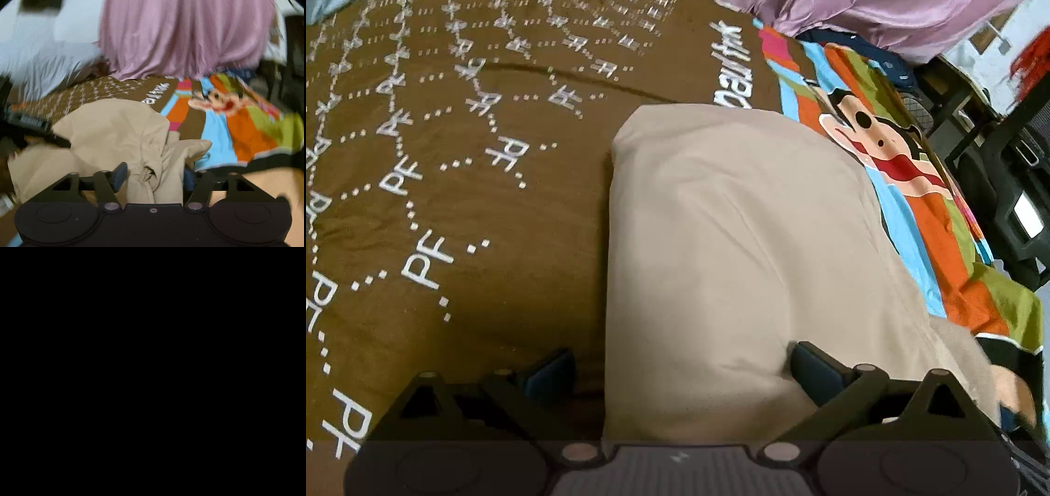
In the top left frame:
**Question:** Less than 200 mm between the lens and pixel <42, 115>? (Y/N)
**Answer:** N.

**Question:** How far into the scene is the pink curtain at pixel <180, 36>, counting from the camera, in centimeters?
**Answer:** From where the picture was taken, the pink curtain at pixel <180, 36> is about 100.0 cm away.

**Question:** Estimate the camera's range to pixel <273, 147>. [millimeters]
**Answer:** The estimated depth of pixel <273, 147> from the camera is 185 mm.

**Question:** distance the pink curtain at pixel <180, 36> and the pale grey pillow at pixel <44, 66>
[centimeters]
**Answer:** The estimated distance from the pale grey pillow at pixel <44, 66> to the pink curtain at pixel <180, 36> is 108.4 cm.

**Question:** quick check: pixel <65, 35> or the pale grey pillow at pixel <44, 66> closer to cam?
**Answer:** Looking at pixel <65, 35> and the pale grey pillow at pixel <44, 66>, the camera sits closer to the pale grey pillow at pixel <44, 66>.

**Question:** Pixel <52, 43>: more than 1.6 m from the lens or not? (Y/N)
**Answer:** N.

